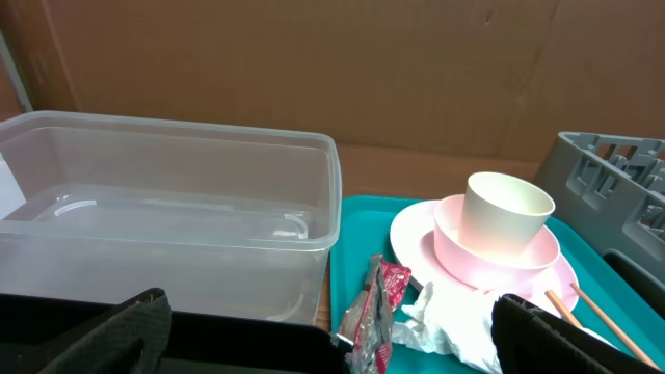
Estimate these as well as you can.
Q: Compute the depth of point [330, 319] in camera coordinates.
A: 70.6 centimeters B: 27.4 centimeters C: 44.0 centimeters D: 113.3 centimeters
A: B: 27.4 centimeters
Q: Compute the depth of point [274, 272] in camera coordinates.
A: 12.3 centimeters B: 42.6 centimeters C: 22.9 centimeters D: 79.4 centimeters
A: C: 22.9 centimeters
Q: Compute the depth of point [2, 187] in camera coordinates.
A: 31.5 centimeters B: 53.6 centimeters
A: A: 31.5 centimeters
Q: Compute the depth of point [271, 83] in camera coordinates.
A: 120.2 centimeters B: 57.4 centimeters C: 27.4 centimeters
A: B: 57.4 centimeters
